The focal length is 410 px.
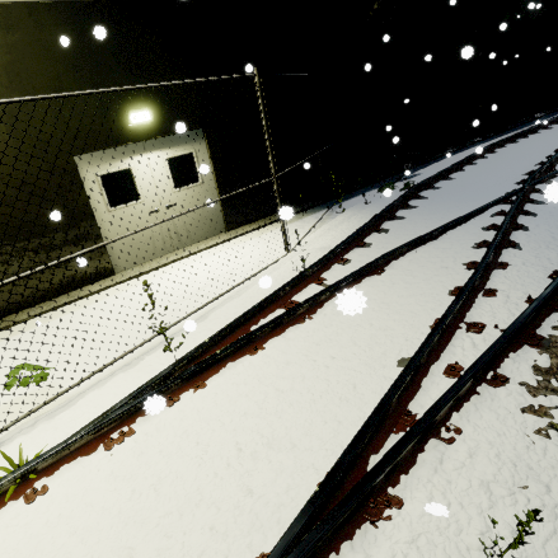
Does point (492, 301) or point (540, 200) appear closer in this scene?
point (492, 301)

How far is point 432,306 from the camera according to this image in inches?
180

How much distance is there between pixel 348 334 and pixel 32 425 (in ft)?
11.3

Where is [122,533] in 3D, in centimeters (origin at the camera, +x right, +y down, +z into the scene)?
(-104, 168, 253)

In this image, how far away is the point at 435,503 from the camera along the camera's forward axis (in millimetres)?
2316

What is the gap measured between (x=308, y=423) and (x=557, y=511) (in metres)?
1.59

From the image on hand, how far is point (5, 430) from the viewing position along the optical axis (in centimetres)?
392

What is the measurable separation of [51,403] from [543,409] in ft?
15.6

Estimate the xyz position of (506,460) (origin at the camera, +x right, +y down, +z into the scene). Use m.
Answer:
(1.44, 1.17, 2.66)

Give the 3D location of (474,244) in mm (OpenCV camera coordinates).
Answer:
(2732, -461, 5992)

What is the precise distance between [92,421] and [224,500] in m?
1.48

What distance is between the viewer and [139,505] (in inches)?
107

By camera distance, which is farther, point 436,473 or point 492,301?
point 492,301

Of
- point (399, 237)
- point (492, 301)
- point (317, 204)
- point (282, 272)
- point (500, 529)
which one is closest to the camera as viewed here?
point (500, 529)

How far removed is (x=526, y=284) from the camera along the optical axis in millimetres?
4732

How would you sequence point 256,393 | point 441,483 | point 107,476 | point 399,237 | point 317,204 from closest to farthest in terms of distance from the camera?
point 441,483, point 107,476, point 256,393, point 399,237, point 317,204

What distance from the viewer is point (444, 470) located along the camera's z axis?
8.64ft

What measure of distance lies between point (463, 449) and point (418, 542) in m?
0.75

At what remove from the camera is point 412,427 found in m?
2.77

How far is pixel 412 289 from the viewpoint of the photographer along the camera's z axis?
16.7ft

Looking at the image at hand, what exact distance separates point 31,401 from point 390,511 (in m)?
4.19

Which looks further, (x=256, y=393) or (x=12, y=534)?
(x=256, y=393)

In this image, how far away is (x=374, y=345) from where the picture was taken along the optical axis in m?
4.11
